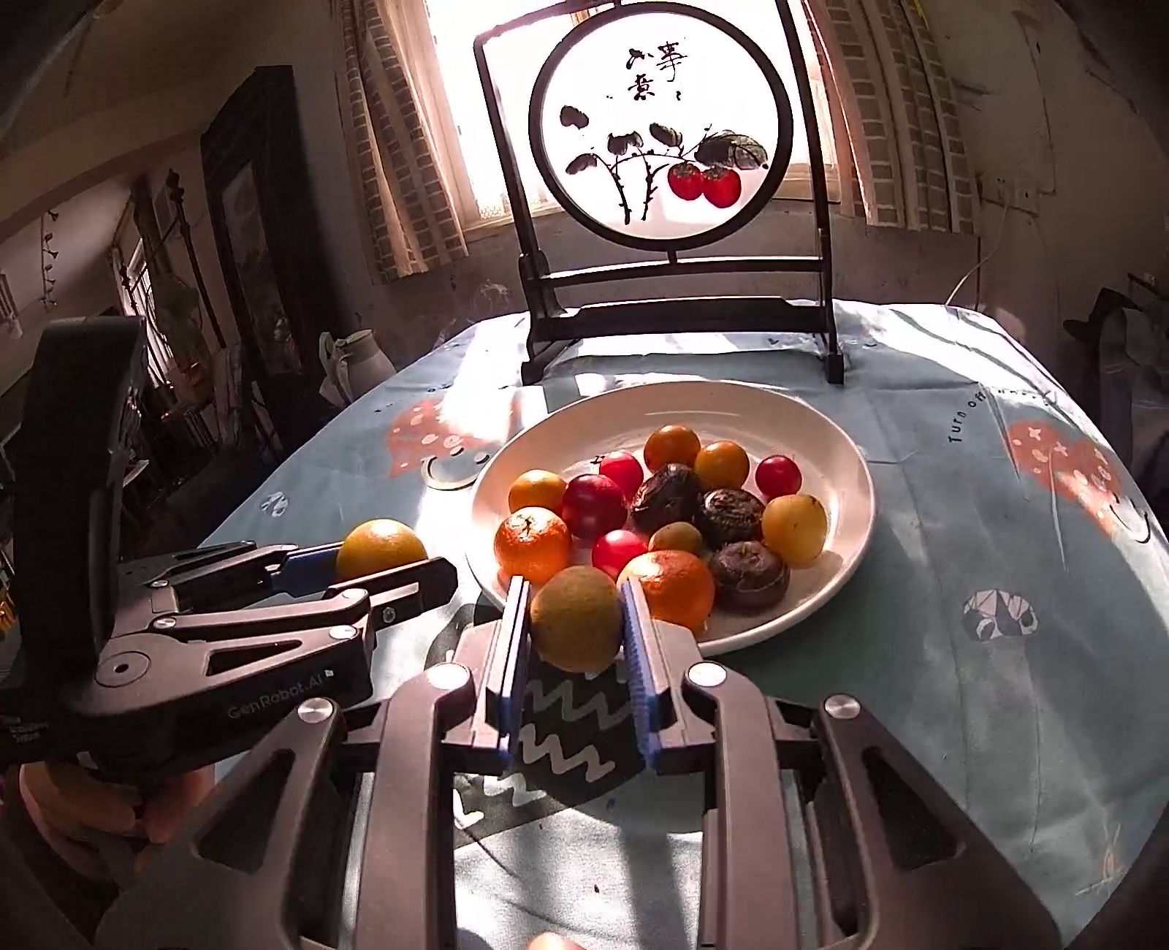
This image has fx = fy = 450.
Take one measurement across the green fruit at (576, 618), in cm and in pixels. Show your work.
True size: about 2.9 cm
Endpoints: (576, 565), (576, 674)
Size in pixels = 674 - 565 = 109 px
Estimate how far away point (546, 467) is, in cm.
34.4
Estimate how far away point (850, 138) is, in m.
0.54
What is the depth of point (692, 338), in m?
0.54
